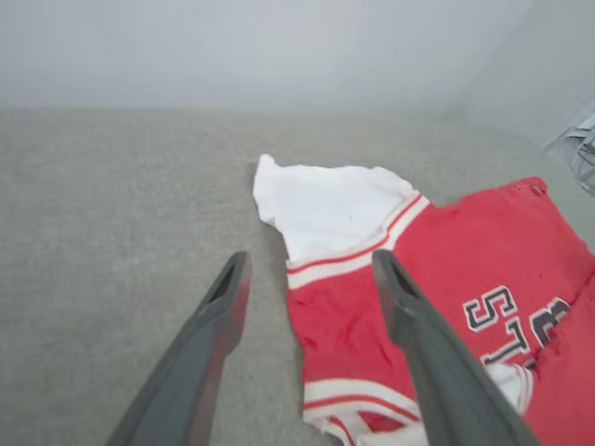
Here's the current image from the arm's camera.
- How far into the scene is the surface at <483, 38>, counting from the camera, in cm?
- Approx. 55.9 centimeters
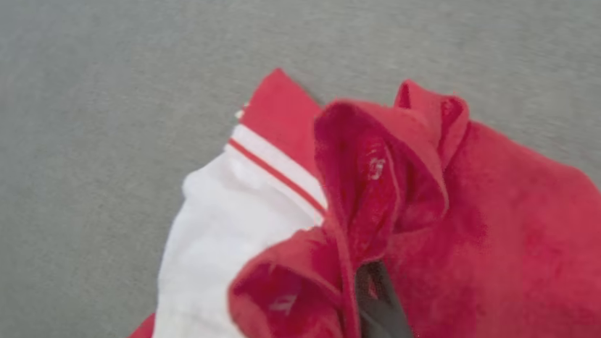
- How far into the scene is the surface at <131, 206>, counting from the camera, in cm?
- Approx. 23.9 centimeters
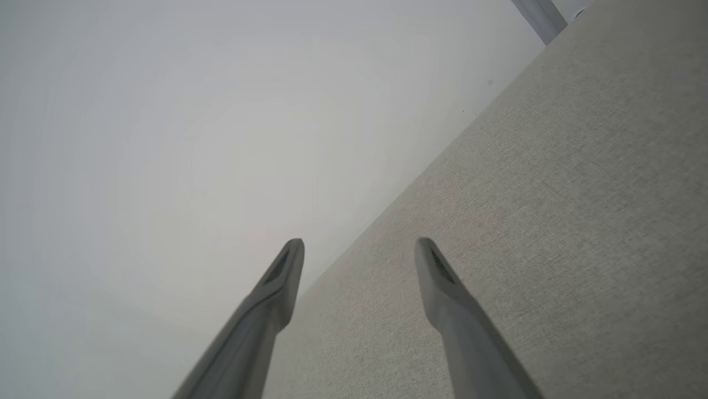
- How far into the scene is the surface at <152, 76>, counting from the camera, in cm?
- Approx. 48.4 centimeters
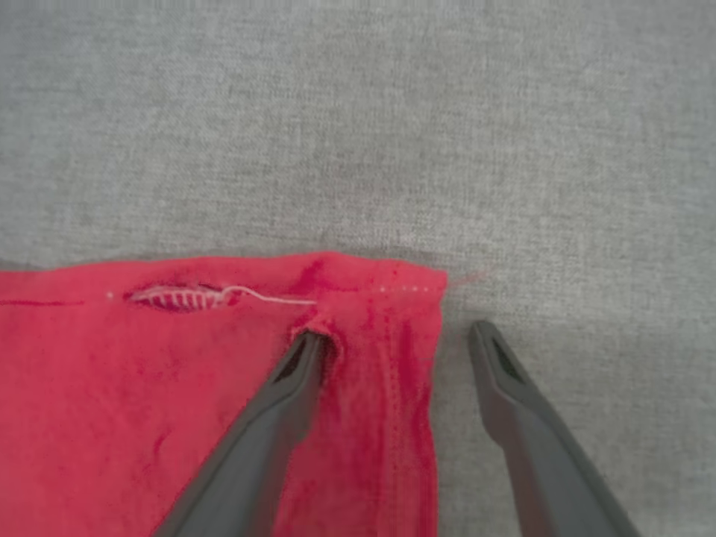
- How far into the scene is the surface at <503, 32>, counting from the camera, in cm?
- Approx. 12.4 centimeters
